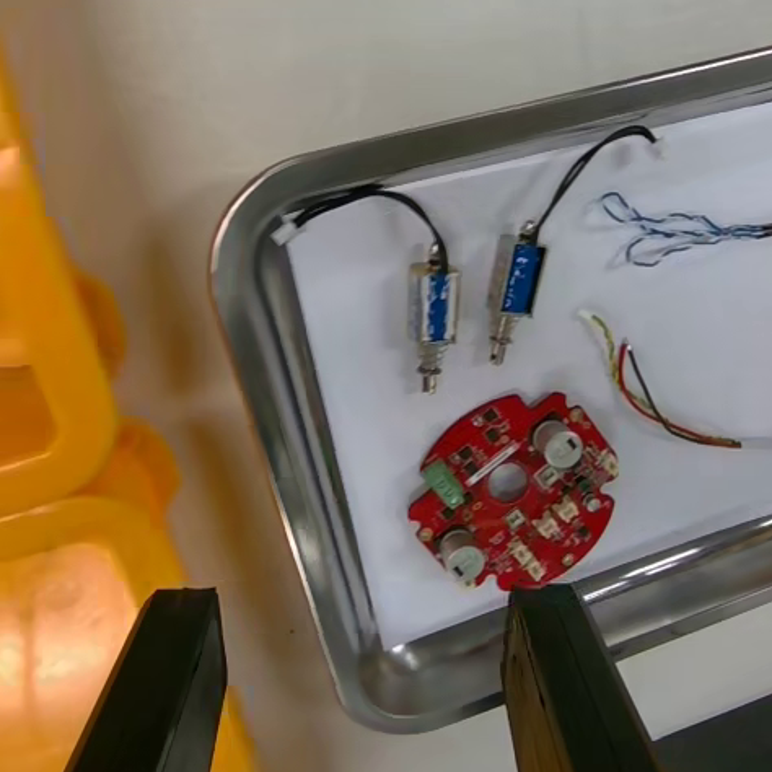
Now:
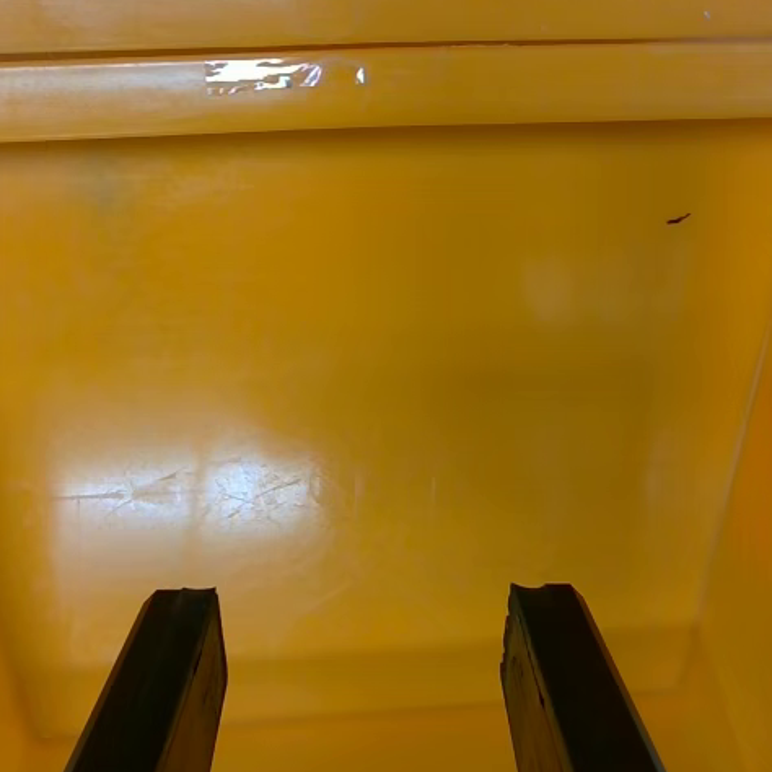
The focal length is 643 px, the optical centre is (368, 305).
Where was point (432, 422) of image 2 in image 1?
out of view
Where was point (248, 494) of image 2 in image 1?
out of view
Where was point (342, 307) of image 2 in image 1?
out of view
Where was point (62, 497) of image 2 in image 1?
out of view
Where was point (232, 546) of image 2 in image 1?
out of view
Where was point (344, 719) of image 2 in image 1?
out of view
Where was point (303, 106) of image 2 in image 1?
out of view
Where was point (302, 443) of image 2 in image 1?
out of view
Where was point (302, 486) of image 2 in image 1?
out of view
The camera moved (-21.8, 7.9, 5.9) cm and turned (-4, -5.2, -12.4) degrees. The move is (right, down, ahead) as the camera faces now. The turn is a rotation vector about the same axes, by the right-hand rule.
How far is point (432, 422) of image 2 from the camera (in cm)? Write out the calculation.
In image 1: out of view, so can't triangulate
Depth by eye ≈ 23.3 cm
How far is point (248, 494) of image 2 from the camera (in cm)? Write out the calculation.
In image 1: out of view, so can't triangulate
Depth by eye ≈ 24.1 cm
